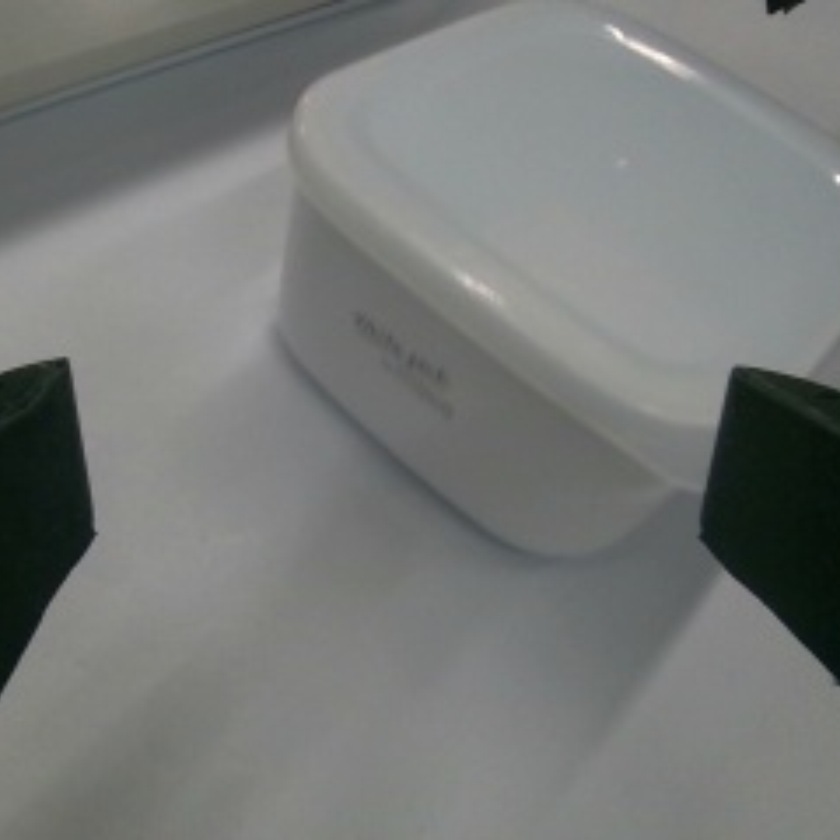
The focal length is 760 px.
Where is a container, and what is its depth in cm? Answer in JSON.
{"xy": [586, 236], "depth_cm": 14.8}
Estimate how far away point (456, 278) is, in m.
0.135
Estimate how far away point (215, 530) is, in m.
0.167
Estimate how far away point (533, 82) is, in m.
0.175
